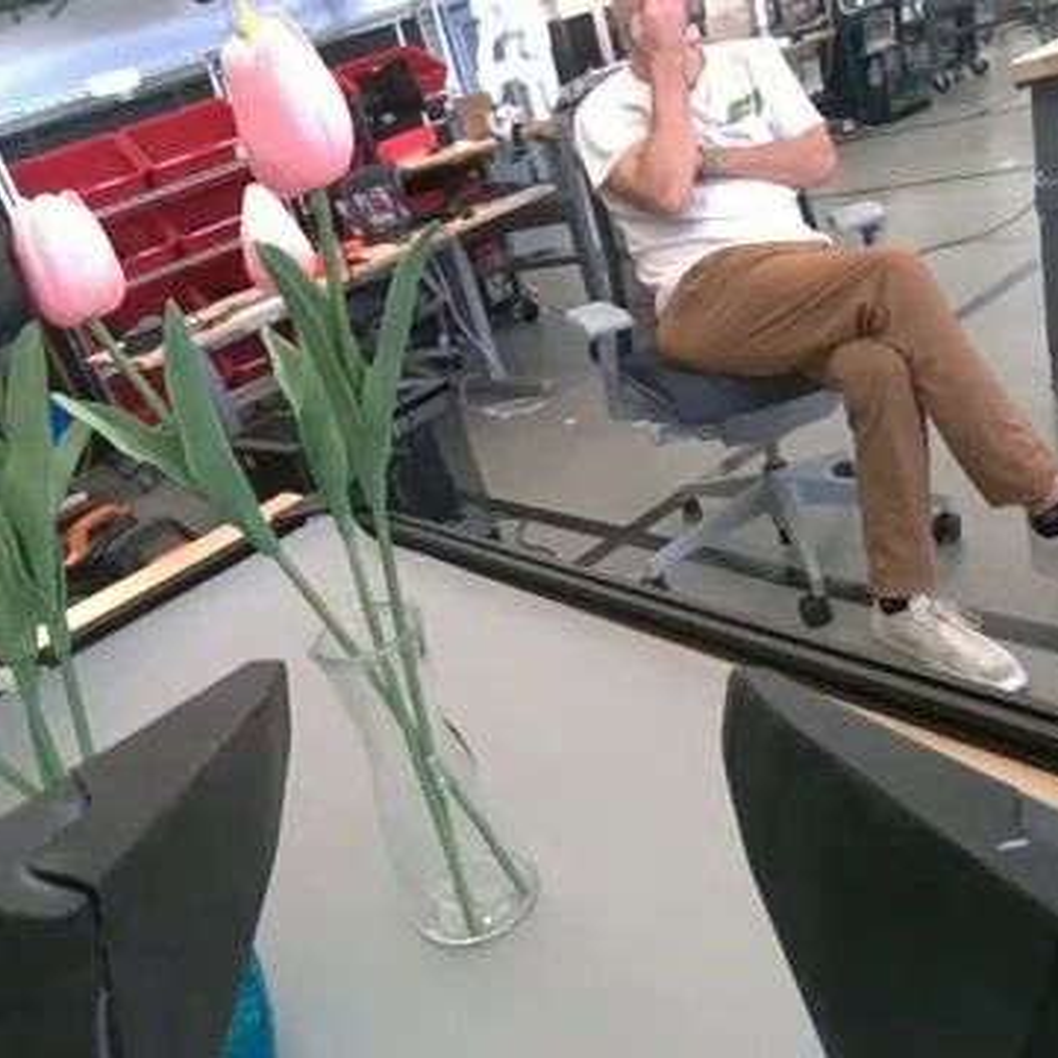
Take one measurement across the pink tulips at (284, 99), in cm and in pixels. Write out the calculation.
Actual size ≈ 3.1 cm
Endpoints: (237, 121), (336, 76)
Size in the image = √((336 - 237)² + (121 - 76)²) = 109 px
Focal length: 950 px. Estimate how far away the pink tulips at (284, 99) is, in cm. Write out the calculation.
Depth = focal length · actual size / size in the image = 950 · 3.1 / 109 = 27.0 cm
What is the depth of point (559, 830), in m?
0.434
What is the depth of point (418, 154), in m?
4.282
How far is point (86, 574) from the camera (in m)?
1.925
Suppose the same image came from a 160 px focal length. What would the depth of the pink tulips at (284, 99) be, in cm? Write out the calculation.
Depth = focal length · actual size / size in the image = 160 · 3.1 / 109 = 4.6 cm
